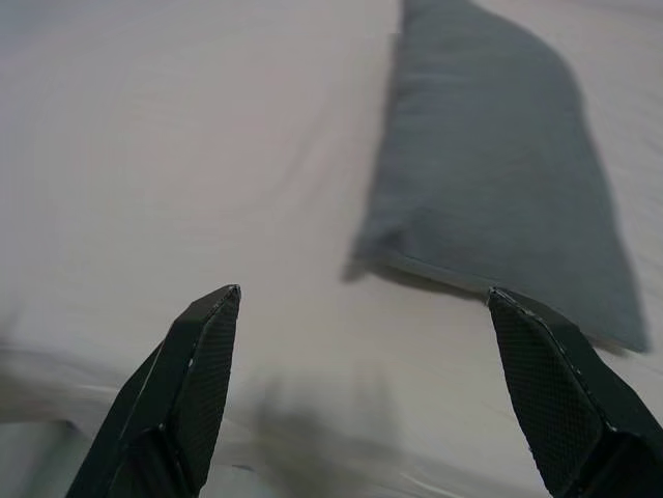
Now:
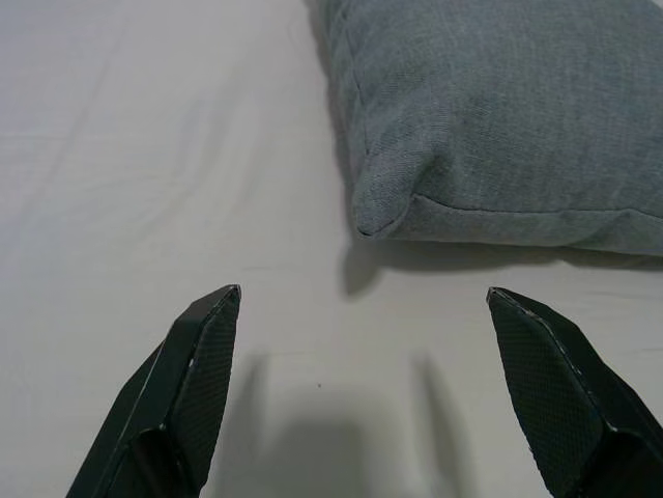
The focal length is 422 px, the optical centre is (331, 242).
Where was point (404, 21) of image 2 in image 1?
[415, 145]
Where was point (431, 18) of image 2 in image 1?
[427, 150]
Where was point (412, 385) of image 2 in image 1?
[361, 329]
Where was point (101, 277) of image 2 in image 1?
[223, 227]
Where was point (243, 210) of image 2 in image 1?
[306, 211]
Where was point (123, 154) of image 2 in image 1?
[246, 152]
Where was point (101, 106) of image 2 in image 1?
[238, 111]
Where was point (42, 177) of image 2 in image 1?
[199, 156]
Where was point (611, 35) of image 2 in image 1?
[521, 185]
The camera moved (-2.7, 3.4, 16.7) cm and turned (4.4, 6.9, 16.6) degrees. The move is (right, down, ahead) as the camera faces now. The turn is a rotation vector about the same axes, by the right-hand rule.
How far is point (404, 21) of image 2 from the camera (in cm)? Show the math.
Same point in image 1: (415, 145)
Lens distortion: small
Without the rotation = (415, 145) rotated by (-4.4, -6.9, -16.6) degrees = (337, 167)
Disparity in y = 167 - 21 = 146 px
Pixels from centre = 167 - 242 = -75 px
Depth = (focal length * move down - pixels from centre * move ahead) / disparity = (422 * 3.4 - (-75) * 16.7) / 146 = (1434.8 - (-1252.5)) / 146 = 2687.3 / 146 = 18.4 cm
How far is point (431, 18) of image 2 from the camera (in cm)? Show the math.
Same point in image 1: (427, 150)
Lens distortion: small
Without the rotation = (427, 150) rotated by (-4.4, -6.9, -16.6) degrees = (350, 169)
Disparity in y = 169 - 18 = 151 px
Pixels from centre = 169 - 242 = -73 px
Depth = (focal length * move down - pixels from centre * move ahead) / disparity = (422 * 3.4 - (-73) * 16.7) / 151 = (1434.8 - (-1219.1)) / 151 = 2653.9 / 151 = 17.6 cm
